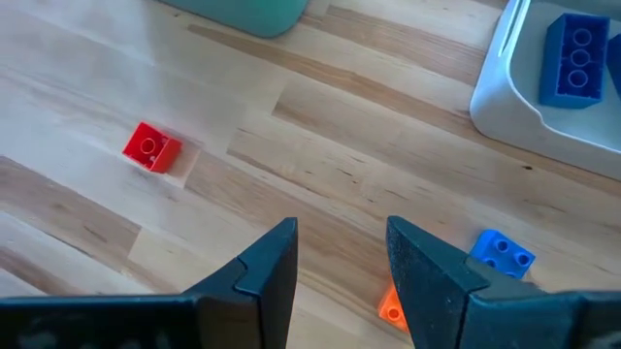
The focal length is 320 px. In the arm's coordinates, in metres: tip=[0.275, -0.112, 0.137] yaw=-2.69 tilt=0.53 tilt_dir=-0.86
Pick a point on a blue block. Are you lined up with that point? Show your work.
Blue block: pixel (502, 252)
Going straight down, the gripper lands at: (357, 226)
Gap right in the picture ≈ 0.101 m
Gap up in the picture ≈ -0.018 m
Picture right, in the arm's axes = (cos(yaw), sin(yaw)) = (cos(-2.69), sin(-2.69)) = (-0.900, -0.436)
Picture up, in the arm's axes = (-sin(yaw), cos(yaw)) = (0.436, -0.900)
Move = gap right × picture right + gap up × picture up = 0.101 × (-0.900, -0.436) + (-0.018) × (0.436, -0.900) = (-0.099, -0.028) m
Target = tip + move = (0.275, -0.112) + (-0.099, -0.028) = (0.176, -0.140) m
Length of the move = √((-0.099)² + (-0.028)²) = 0.103 m
Lined up (within 0.02 m)? 0.103 ≥ 0.02, so no
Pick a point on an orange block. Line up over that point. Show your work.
Orange block: pixel (390, 310)
Going straight down, the gripper lands at: (357, 226)
Gap right in the picture ≈ 0.023 m
Gap up in the picture ≈ -0.060 m
Picture right, in the arm's axes = (cos(yaw), sin(yaw)) = (cos(-2.69), sin(-2.69)) = (-0.900, -0.436)
Picture up, in the arm's axes = (-sin(yaw), cos(yaw)) = (0.436, -0.900)
Move = gap right × picture right + gap up × picture up = 0.023 × (-0.900, -0.436) + (-0.060) × (0.436, -0.900) = (-0.047, 0.044) m
Target = tip + move = (0.275, -0.112) + (-0.047, 0.044) = (0.228, -0.068) m
Length of the move = √((-0.047)² + 0.044²) = 0.064 m
Lined up already (within 0.02 m)? 0.064 ≥ 0.02, so no
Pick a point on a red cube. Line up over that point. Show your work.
Red cube: pixel (150, 147)
Going straight down, the gripper lands at: (357, 226)
Gap right in the picture ≈ -0.175 m
Gap up in the picture ≈ 0.066 m
Picture right, in the arm's axes = (cos(yaw), sin(yaw)) = (cos(-2.69), sin(-2.69)) = (-0.900, -0.436)
Picture up, in the arm's axes = (-sin(yaw), cos(yaw)) = (0.436, -0.900)
Move = gap right × picture right + gap up × picture up = -0.175 × (-0.900, -0.436) + 0.066 × (0.436, -0.900) = (0.186, 0.017) m
Target = tip + move = (0.275, -0.112) + (0.186, 0.017) = (0.461, -0.095) m
Length of the move = √(0.186² + 0.017²) = 0.187 m
Lined up already (within 0.02 m)? 0.187 ≥ 0.02, so no
